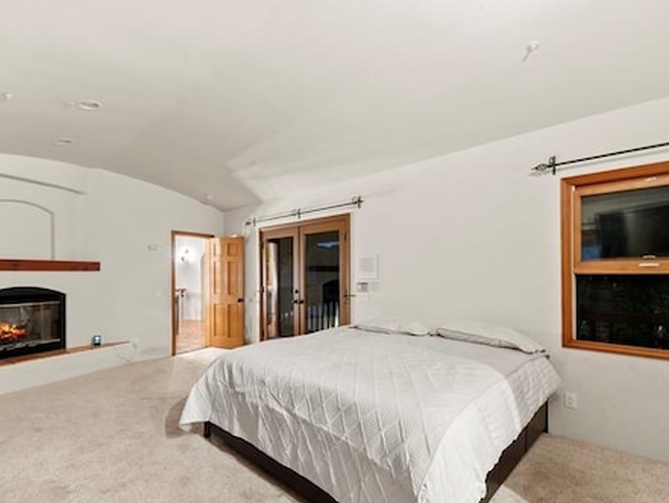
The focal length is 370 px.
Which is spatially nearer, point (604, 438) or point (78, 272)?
point (604, 438)

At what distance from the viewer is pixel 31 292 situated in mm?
4308

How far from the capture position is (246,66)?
2411 millimetres

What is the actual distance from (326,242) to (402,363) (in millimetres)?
2800

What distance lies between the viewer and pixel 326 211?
4.94m

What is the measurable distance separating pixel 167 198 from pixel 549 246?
5113 millimetres

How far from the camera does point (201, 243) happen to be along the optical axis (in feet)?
32.4

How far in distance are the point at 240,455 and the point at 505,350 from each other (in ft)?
6.95

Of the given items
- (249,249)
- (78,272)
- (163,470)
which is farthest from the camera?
(249,249)

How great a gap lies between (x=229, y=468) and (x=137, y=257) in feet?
13.1

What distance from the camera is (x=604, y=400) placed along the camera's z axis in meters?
2.87

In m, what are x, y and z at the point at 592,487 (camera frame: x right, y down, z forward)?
(1.56, 1.44, 2.29)

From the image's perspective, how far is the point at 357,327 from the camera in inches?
153

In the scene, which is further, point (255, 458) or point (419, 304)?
point (419, 304)

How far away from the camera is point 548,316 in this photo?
3168mm

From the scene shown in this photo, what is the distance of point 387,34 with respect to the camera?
212cm

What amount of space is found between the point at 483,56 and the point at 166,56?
1903 mm

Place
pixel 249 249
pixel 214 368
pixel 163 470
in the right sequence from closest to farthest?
pixel 163 470, pixel 214 368, pixel 249 249

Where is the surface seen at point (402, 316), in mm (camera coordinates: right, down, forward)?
(719, 717, 4029)

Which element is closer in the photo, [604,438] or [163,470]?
[163,470]

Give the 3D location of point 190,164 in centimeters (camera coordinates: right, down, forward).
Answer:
(-175, -103, 447)

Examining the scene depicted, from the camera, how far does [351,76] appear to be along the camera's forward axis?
2.55 meters

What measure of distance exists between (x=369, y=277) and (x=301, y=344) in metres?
1.68
